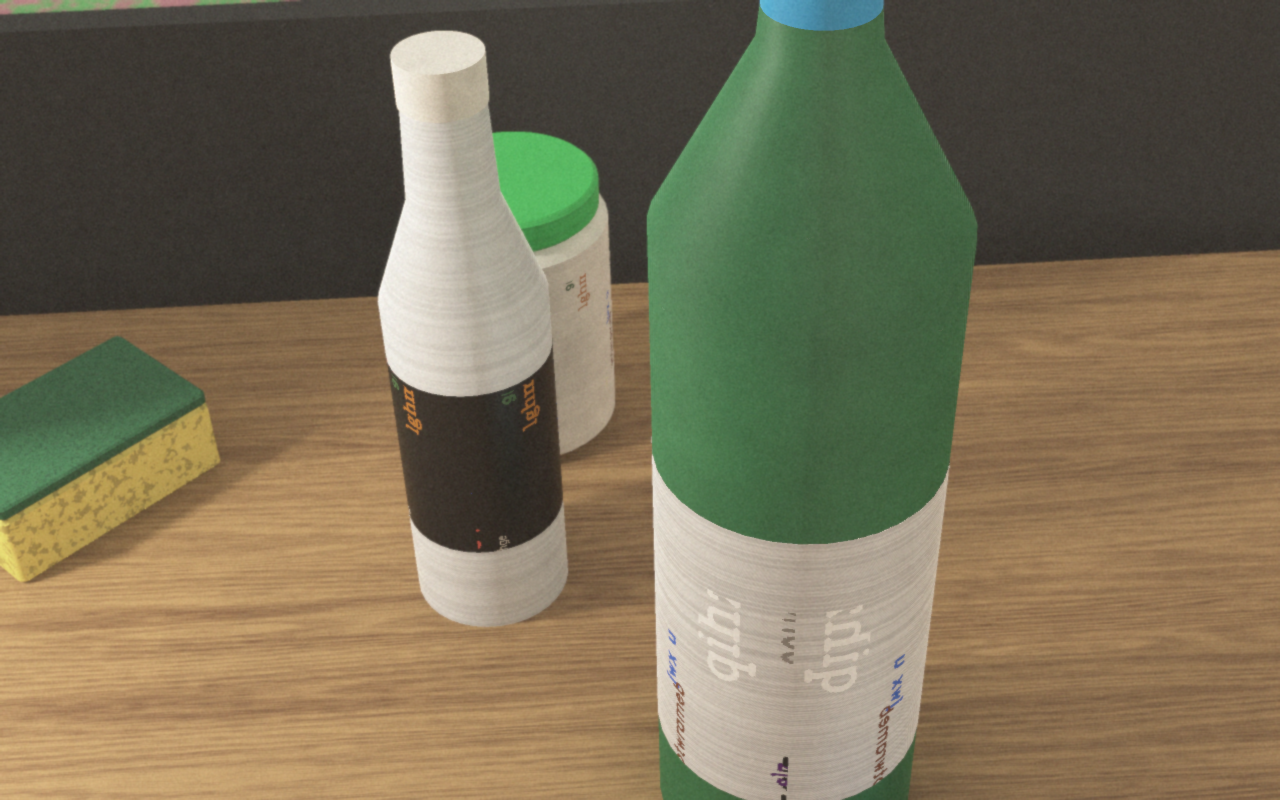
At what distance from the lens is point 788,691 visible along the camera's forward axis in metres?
0.500

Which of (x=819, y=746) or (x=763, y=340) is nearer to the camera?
(x=763, y=340)

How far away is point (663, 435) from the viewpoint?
47.2 cm

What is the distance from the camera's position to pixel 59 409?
0.700 metres

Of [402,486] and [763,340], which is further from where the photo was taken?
[402,486]

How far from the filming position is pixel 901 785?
0.559m

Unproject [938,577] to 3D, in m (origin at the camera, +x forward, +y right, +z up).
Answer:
(0.669, 0.119, -0.071)

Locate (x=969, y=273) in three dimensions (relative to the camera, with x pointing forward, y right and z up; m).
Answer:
(0.437, 0.086, 0.033)

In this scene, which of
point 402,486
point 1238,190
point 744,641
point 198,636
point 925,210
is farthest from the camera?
point 1238,190

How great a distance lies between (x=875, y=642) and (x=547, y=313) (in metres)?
0.173

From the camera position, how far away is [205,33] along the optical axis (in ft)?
2.606

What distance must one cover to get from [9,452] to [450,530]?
195 millimetres

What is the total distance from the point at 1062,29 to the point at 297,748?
1.637ft

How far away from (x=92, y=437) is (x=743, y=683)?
32.1cm

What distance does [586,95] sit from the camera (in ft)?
2.711

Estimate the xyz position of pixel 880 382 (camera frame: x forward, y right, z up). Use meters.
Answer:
(0.430, 0.062, 0.004)

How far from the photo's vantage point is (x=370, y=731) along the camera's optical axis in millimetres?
613

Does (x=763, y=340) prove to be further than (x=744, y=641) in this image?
No

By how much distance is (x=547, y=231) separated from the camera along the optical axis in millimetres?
657

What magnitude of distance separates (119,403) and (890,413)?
388 mm

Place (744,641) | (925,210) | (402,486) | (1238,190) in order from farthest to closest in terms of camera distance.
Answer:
(1238,190)
(402,486)
(744,641)
(925,210)

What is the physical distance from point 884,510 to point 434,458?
0.658 ft

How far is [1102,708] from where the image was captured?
61.4 centimetres
